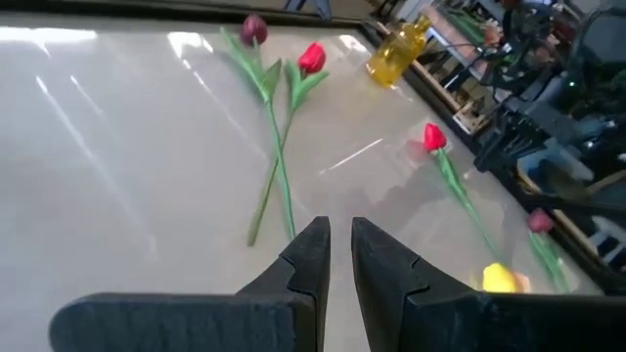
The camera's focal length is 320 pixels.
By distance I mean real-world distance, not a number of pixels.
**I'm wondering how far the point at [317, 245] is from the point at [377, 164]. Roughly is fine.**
35 cm

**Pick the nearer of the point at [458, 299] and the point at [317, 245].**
the point at [458, 299]

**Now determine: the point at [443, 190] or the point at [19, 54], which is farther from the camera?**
the point at [443, 190]

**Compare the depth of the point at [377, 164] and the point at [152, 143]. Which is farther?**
the point at [377, 164]

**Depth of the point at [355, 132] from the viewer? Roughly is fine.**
43 cm

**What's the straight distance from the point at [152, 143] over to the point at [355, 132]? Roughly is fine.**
26 cm

